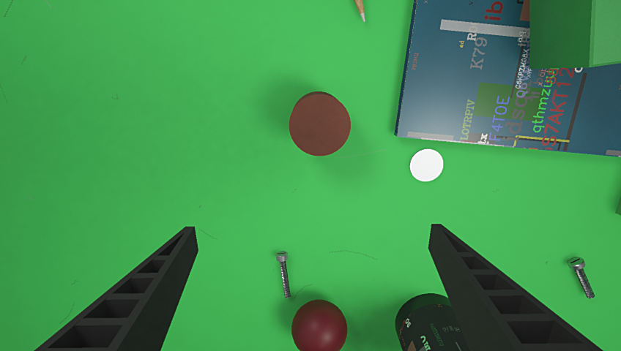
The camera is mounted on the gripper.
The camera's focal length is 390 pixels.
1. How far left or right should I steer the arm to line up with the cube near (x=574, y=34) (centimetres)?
right: 14.2 cm
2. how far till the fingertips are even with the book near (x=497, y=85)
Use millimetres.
~119 mm
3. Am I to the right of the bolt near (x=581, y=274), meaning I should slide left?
no
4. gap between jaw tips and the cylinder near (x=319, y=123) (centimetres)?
~9.0 cm
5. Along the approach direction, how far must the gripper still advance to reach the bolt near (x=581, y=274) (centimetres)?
~9.9 cm
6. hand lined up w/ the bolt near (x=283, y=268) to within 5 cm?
no
